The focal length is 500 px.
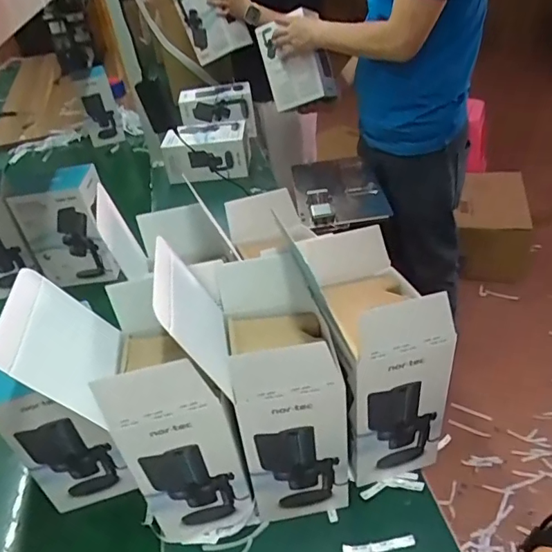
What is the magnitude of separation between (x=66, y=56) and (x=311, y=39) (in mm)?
1558

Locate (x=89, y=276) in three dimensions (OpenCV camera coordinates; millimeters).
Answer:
(-407, 1, 1091)

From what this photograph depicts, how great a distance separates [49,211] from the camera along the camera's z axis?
987mm

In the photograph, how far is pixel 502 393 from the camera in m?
1.803

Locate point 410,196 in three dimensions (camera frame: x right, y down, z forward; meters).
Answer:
(0.361, -0.213, 1.342)

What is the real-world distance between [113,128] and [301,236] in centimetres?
117.8

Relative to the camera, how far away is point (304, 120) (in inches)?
65.50

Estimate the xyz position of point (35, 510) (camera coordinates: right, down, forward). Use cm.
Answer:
(-32.8, 32.0, 68.2)

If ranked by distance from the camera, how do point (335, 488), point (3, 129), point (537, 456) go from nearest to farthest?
point (335, 488) < point (537, 456) < point (3, 129)

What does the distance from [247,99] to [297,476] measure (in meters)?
1.233

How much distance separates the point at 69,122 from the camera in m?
1.867

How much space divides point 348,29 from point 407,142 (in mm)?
348

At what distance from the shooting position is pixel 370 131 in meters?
1.334

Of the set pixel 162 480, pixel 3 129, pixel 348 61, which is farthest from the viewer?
pixel 3 129

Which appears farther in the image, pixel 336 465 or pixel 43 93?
pixel 43 93

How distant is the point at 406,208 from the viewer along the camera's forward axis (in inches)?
54.17

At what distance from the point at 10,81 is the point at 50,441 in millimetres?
2211

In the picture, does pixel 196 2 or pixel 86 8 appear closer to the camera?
pixel 196 2

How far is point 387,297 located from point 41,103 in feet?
6.124

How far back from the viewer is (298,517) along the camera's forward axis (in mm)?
640

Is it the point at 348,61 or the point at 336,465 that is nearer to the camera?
the point at 336,465

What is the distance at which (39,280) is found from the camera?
533mm

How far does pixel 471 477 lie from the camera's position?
1.459m
